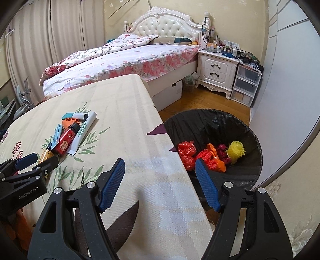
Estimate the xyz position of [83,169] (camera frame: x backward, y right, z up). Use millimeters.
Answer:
(-144, -109, -58)

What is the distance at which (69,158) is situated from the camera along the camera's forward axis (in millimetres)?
156

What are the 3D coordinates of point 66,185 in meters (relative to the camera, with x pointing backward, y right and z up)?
(-0.123, -0.134, -0.080)

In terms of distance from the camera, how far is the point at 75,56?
124.1 cm

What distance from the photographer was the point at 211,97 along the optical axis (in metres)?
1.473

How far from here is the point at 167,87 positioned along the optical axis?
1.145m

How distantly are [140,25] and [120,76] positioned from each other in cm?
237.6

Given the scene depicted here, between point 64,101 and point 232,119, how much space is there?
53.1cm

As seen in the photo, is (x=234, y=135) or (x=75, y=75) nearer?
(x=234, y=135)

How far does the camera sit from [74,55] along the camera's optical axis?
125.0cm

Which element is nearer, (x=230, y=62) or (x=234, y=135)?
(x=234, y=135)

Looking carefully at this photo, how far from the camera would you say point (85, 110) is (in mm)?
254

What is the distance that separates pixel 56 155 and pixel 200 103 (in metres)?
1.416

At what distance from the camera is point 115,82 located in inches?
13.98

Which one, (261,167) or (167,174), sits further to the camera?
(261,167)

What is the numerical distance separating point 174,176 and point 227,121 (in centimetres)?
27.8

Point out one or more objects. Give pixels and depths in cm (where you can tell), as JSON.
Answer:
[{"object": "black-lined bin", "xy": [246, 128], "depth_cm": 28.6}, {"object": "white nightstand", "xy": [217, 70], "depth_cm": 131.4}, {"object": "white wall panel", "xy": [290, 90]}]

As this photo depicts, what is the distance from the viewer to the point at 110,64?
2.132 feet
